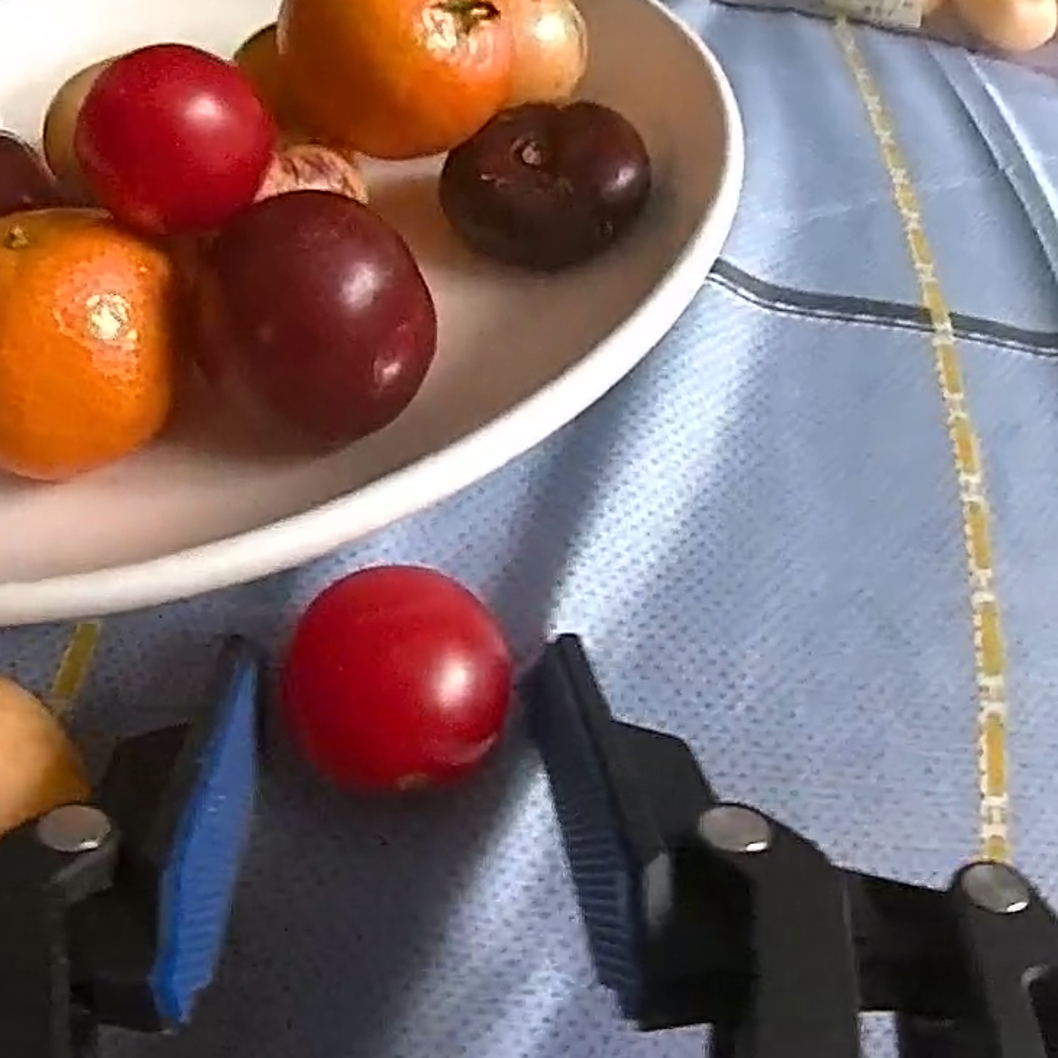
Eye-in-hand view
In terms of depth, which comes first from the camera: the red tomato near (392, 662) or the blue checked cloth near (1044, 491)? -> the red tomato
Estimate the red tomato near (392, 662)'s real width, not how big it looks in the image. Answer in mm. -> 30 mm
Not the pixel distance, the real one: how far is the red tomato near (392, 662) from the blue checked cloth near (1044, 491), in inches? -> 5.1 in
